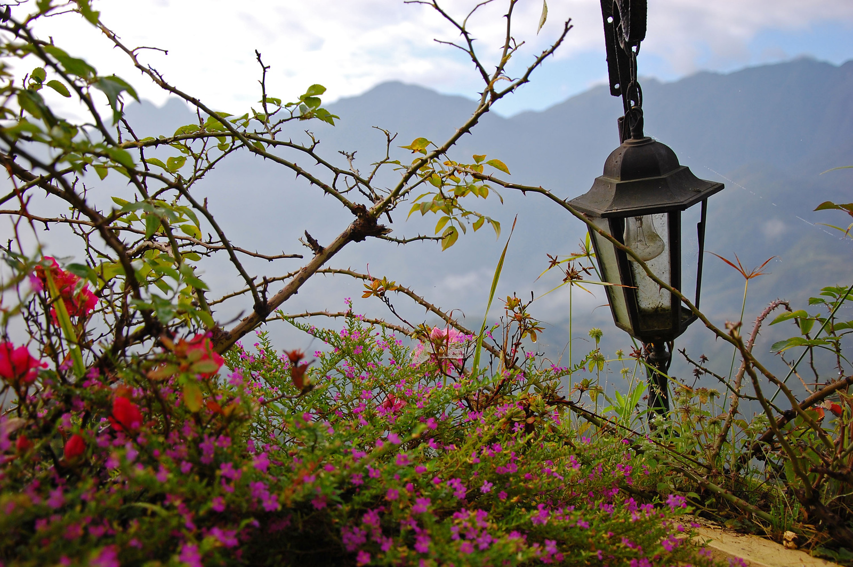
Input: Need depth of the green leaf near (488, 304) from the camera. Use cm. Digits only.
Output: 72.6
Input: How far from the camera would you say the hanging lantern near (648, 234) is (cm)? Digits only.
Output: 88.3
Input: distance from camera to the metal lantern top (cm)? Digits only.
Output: 82.0
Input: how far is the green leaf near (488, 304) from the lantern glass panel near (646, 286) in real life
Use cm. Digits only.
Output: 28.9
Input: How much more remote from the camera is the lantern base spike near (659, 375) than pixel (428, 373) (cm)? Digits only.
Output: 19.9
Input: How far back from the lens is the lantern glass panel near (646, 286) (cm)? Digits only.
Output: 88.1
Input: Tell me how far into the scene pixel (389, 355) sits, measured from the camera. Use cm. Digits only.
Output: 71.6
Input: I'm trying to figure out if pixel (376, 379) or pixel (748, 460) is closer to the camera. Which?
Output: pixel (376, 379)
